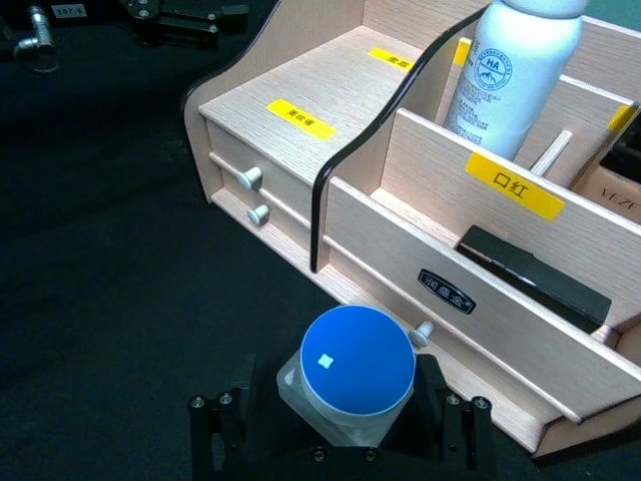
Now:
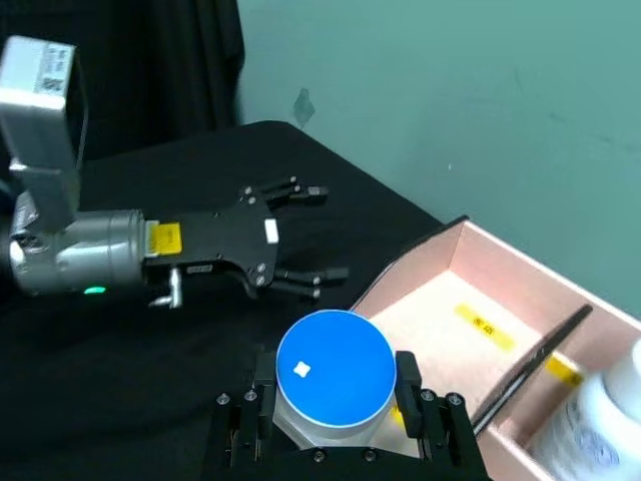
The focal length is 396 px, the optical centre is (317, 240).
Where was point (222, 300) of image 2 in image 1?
[131, 107]
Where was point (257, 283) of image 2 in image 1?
[141, 16]
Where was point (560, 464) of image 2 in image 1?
[464, 116]
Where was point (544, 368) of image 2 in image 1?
[454, 64]
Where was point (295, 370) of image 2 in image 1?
moved
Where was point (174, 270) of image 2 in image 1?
[35, 7]
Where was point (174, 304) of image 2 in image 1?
[42, 43]
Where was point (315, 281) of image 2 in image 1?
[211, 16]
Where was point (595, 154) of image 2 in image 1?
out of view
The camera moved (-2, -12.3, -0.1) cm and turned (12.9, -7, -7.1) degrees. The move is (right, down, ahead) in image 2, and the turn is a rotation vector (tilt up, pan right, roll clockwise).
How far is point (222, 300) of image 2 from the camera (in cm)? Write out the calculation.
In image 1: (131, 107)
Lens distortion: small
With the camera's turn undone = (131, 107) rotated by (-12.9, 7, 7.1) degrees = (206, 187)
Shift in y = 187 - 300 = -113 px
Pixels from centre = 187 - 240 = -53 px
Depth = (focal length * move down - pixels from centre * move ahead) / shift = (396 * (-12.3) - (-53) * (-0.1)) / (-113) = (-4870.8 - 5.3) / (-113) = -4876.1 / (-113) = 43.2 cm
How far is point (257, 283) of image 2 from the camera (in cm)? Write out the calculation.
In image 1: (141, 16)
Lens distortion: small
With the camera's turn undone = (141, 16) rotated by (-12.9, 7, 7.1) degrees = (229, 114)
Shift in y = 114 - 283 = -169 px
Pixels from centre = 114 - 240 = -126 px
Depth = (focal length * move down - pixels from centre * move ahead) / shift = (396 * (-12.3) - (-126) * (-0.1)) / (-169) = (-4870.8 - 12.6) / (-169) = -4883.4 / (-169) = 28.9 cm
